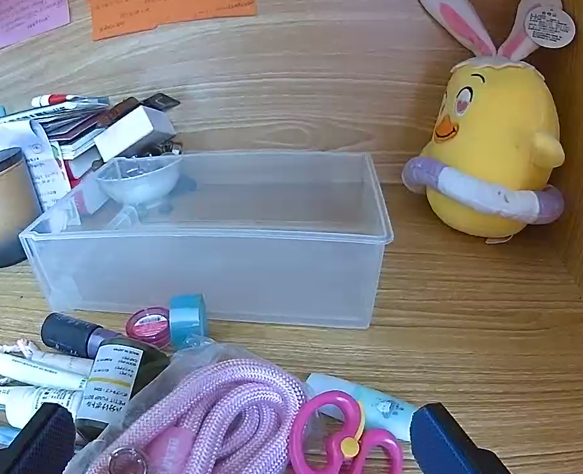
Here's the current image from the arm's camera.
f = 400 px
Estimate how far from the lens the point at (402,285) is.
=> approx. 12.1 inches
Find the depth of the point at (531,204).
=> approx. 11.0 inches
Tell me the distance from the viewpoint to the point at (197,260).
=> approx. 9.7 inches
